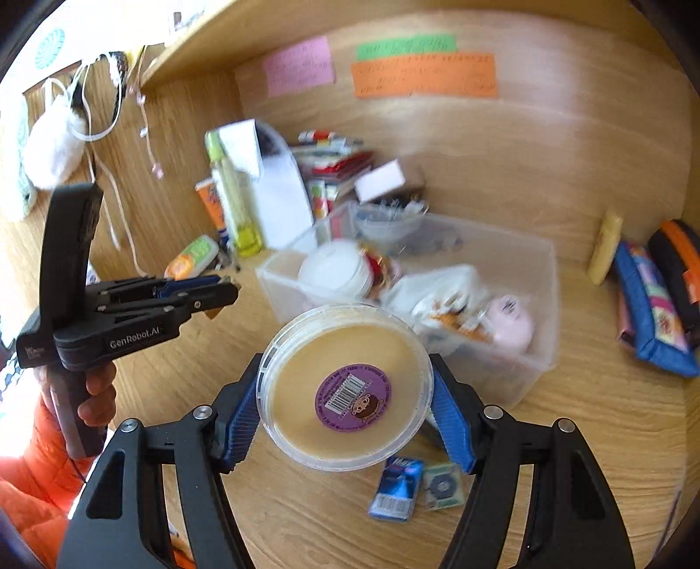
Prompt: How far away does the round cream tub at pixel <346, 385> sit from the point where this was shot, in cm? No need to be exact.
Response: 9cm

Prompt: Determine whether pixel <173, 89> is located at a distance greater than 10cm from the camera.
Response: Yes

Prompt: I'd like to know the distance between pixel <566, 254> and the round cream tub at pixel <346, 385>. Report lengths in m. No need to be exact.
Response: 0.39m

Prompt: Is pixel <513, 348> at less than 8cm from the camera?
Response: No

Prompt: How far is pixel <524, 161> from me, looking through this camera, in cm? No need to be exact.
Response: 27cm

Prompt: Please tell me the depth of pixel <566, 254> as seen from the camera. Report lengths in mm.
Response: 294mm

